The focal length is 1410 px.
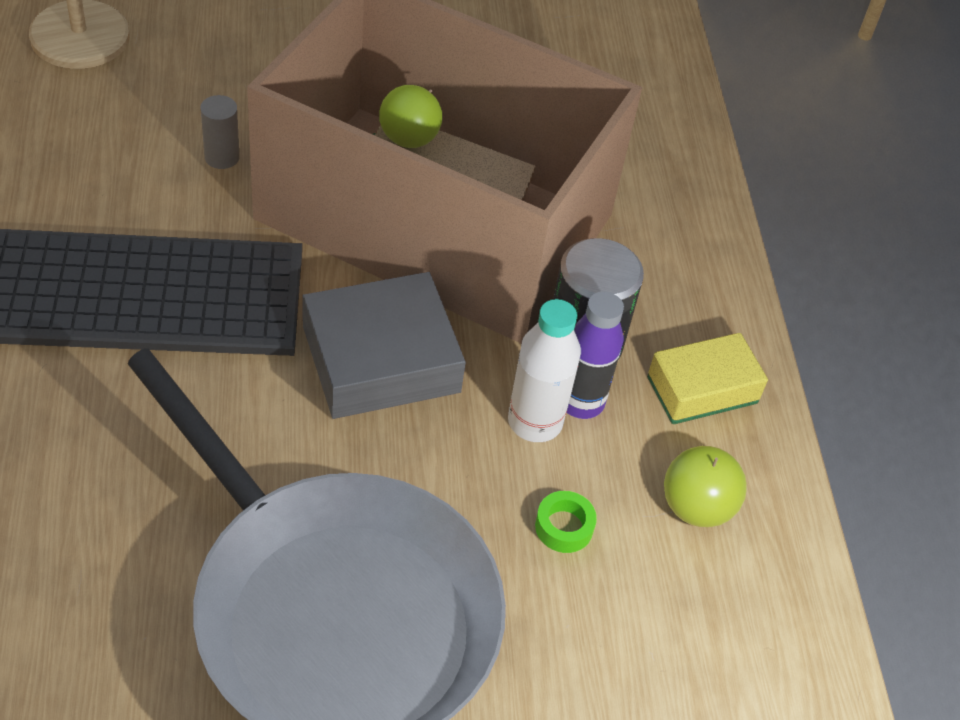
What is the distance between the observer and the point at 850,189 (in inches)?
101.76

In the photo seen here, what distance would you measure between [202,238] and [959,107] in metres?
1.894

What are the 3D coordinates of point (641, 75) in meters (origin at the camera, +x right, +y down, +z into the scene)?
(0.180, -0.318, 1.574)

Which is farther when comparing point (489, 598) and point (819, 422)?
point (819, 422)

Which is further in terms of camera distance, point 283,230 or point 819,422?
point 819,422

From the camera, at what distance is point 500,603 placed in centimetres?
110.0

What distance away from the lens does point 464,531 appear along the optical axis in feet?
3.747

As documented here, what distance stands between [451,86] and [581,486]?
0.439 meters

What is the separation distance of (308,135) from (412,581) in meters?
0.408

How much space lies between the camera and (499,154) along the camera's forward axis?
1.399 m

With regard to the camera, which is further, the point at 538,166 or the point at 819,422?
the point at 819,422

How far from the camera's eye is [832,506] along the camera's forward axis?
1240mm

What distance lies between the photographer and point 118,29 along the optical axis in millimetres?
1517

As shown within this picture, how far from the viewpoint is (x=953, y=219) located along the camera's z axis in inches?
100.86

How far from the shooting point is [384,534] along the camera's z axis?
1175 millimetres

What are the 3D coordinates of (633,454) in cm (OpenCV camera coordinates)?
(13.7, 8.4, 125.4)

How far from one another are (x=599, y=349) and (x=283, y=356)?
0.294 meters

